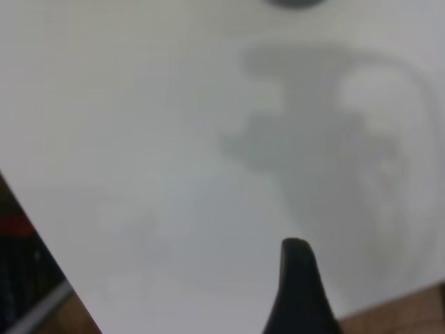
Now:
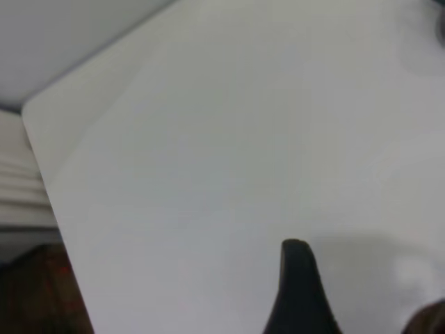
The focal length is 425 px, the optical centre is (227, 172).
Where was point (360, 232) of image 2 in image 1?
[429, 142]
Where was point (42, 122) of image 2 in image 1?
out of view
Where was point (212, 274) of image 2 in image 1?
[214, 202]
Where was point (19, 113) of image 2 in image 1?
out of view
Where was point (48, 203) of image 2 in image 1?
out of view
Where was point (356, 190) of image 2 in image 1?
[429, 80]
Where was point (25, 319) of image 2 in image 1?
out of view
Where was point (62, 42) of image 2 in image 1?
out of view
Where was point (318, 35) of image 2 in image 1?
out of view
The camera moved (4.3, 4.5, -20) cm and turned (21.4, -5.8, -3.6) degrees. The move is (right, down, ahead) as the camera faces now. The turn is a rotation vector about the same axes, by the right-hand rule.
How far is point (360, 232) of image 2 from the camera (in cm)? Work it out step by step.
Same point in image 1: (429, 142)
Lens distortion: small
With the camera's turn undone = (429, 142) rotated by (-21.4, 5.8, 3.6) degrees = (494, 324)
Shift in x = 494 - 360 = 134 px
Pixels from centre = 494 - 227 = 267 px
Depth = (focal length × move right - pixels from centre × move ahead) / shift = (425 × 4.3 - 267 × (-20)) / 134 = (1827.5 - (-5340)) / 134 = 7167.5 / 134 = 53.5 cm
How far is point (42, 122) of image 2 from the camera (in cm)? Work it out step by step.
Same point in image 1: out of view, so can't triangulate
Estimated depth ≈ 72.0 cm
